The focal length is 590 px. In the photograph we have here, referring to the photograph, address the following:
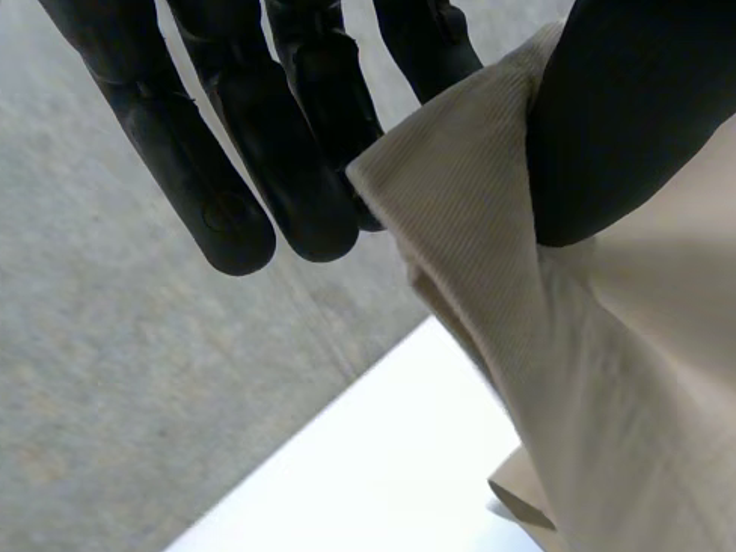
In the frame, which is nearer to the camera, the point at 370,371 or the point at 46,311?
the point at 46,311

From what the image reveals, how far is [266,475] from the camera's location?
0.646m

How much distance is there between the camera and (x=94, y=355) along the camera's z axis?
0.596 meters

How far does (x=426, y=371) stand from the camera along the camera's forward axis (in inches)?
26.81

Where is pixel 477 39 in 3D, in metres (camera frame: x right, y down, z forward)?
(0.157, -0.339, 0.836)

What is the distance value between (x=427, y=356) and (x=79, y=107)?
0.456 meters

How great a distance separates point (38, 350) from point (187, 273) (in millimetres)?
157

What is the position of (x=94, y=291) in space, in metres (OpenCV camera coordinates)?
(-0.272, 0.016, 0.597)

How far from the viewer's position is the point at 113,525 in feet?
1.981

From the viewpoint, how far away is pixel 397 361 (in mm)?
728

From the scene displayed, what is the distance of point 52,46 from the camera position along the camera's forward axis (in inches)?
22.61

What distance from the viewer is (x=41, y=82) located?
1.872ft

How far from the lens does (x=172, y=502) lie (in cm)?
63.1

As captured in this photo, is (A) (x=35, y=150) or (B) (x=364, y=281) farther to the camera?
(B) (x=364, y=281)

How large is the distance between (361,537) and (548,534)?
16.2cm

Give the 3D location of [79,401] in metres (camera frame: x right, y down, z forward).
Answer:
(-0.283, 0.124, 0.590)

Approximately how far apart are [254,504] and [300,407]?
127 millimetres

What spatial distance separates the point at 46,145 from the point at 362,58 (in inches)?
15.04

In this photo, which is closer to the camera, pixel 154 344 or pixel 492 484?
pixel 492 484

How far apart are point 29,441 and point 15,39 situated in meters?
0.378

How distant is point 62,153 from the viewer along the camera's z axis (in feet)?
1.906
